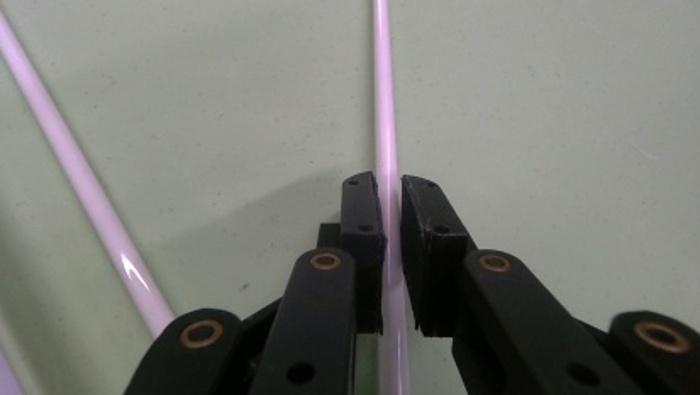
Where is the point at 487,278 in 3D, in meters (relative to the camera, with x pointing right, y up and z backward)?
(0.025, -0.015, -0.067)

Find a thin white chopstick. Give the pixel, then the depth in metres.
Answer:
[382, 99], 0.127 metres

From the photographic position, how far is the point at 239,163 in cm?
11.1

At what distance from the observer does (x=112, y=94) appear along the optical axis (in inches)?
4.26

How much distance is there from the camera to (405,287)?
97mm

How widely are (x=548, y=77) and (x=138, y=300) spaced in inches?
6.43

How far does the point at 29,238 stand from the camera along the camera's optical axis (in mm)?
94

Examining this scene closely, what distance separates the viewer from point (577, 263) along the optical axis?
0.128m

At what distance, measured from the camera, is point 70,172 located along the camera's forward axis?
100 millimetres

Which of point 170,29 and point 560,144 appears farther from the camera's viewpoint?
point 560,144

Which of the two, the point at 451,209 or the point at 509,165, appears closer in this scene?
the point at 451,209

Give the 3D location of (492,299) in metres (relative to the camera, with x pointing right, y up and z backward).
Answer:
(0.024, -0.017, -0.062)

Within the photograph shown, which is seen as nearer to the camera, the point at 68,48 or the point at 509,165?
the point at 68,48

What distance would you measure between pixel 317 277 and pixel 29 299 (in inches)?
3.06

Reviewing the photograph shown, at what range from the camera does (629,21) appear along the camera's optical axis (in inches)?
6.63

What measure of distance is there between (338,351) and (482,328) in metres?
0.027

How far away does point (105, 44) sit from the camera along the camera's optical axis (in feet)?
0.364

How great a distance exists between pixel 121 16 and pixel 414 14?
10.0 cm
